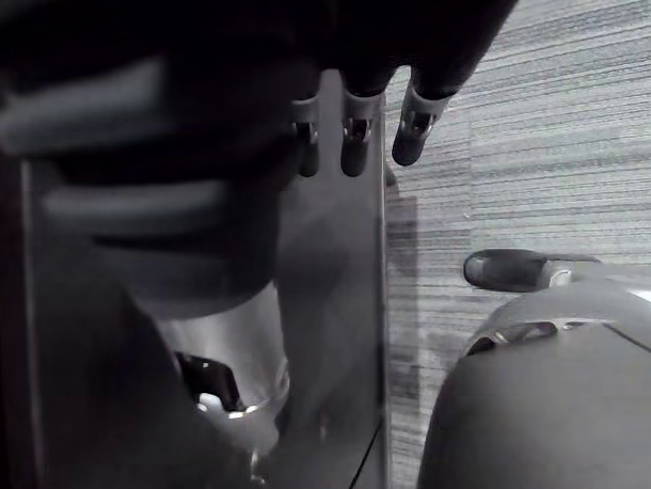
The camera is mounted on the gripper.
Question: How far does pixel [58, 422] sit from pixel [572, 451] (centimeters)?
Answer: ~15.4 centimeters

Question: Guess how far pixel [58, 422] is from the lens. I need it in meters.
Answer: ~0.095 meters

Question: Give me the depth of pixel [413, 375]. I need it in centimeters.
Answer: ~61.5 centimeters

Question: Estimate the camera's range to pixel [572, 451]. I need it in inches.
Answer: ~3.5 inches

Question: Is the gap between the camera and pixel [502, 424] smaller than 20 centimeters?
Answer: yes

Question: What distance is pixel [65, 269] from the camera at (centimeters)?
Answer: ~9.7 centimeters

